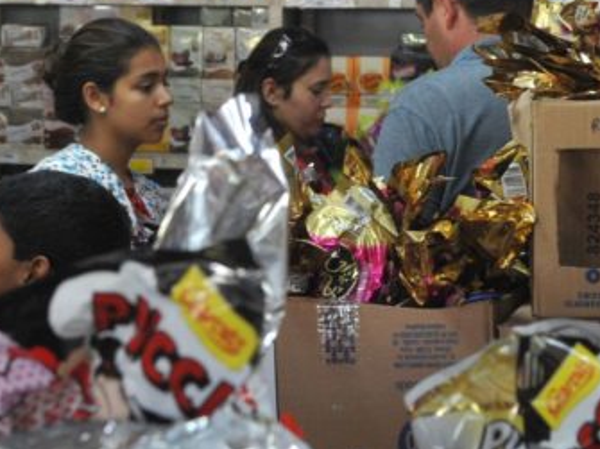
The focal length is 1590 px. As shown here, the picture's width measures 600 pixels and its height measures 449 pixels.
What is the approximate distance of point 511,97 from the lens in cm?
210

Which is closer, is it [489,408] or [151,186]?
[489,408]

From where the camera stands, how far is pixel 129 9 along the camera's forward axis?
536 cm

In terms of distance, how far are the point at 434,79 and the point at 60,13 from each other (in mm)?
2873

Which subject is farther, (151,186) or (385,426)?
(151,186)

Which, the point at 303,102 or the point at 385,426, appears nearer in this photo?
the point at 385,426

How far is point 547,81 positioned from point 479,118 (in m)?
0.93

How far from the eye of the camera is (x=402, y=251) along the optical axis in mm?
2013

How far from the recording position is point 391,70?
501cm

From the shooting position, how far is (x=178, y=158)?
17.1 feet

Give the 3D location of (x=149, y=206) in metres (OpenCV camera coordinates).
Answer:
(-0.31, -0.04, 3.24)

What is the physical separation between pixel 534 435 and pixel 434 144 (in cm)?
166

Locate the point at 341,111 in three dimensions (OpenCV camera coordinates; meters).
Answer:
(0.13, -0.36, 5.02)

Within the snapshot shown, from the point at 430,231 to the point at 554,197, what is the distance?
167 mm

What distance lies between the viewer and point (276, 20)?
16.8ft

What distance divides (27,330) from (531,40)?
1032 mm

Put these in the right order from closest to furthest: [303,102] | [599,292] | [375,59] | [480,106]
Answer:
[599,292] → [480,106] → [303,102] → [375,59]

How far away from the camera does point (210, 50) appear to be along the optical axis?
528 cm

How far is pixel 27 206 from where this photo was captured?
6.92 ft

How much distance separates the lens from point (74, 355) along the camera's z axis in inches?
45.6

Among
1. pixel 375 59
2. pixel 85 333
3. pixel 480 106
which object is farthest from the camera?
pixel 375 59

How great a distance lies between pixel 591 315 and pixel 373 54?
147 inches

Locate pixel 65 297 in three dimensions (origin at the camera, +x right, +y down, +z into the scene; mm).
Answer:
(-169, 53, 1144)
